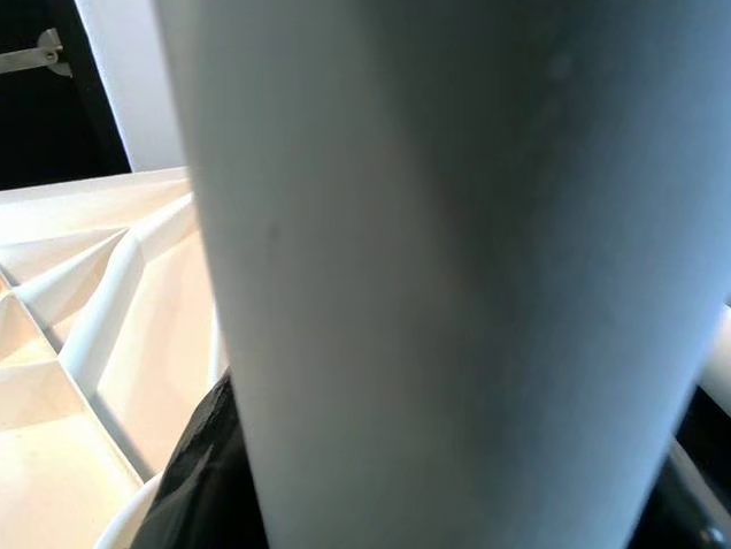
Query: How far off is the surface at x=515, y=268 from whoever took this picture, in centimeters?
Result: The surface at x=515, y=268 sits about 5 centimeters away.
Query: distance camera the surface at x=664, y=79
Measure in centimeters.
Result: It's roughly 4 centimeters from the lens.
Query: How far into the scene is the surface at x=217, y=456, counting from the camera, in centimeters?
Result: About 6 centimeters from the camera.
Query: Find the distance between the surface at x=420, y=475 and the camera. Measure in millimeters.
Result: Maybe 58 millimeters.
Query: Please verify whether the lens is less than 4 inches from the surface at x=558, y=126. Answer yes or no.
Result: Yes
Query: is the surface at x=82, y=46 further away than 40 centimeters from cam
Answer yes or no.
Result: Yes
